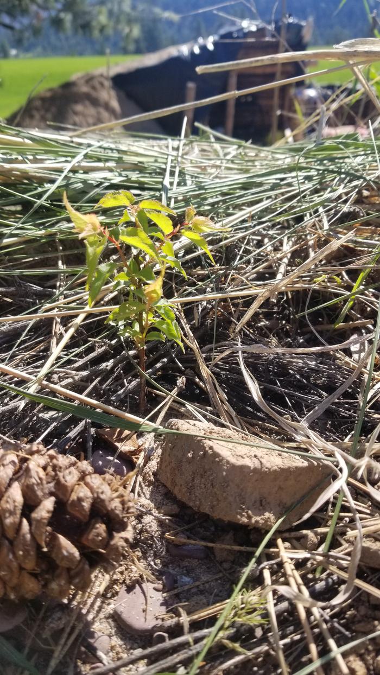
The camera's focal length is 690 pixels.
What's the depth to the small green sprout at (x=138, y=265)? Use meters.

0.402 m

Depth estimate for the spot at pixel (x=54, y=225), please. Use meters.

0.528 m

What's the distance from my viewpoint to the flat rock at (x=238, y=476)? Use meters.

0.374 m

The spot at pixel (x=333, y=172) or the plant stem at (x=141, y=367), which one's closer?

the plant stem at (x=141, y=367)

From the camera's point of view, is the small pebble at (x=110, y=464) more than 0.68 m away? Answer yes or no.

no

